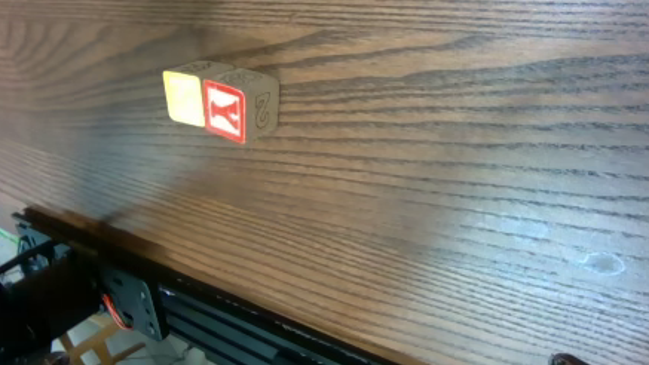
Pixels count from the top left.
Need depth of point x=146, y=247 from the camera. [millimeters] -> around 424 millimeters
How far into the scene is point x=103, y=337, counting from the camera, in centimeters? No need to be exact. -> around 200 centimeters
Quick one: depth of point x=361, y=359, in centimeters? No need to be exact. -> around 31 centimeters
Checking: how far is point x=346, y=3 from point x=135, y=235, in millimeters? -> around 296 millimeters
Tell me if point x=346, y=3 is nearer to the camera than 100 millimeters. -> nope
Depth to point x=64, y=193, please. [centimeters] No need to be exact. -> around 48 centimeters
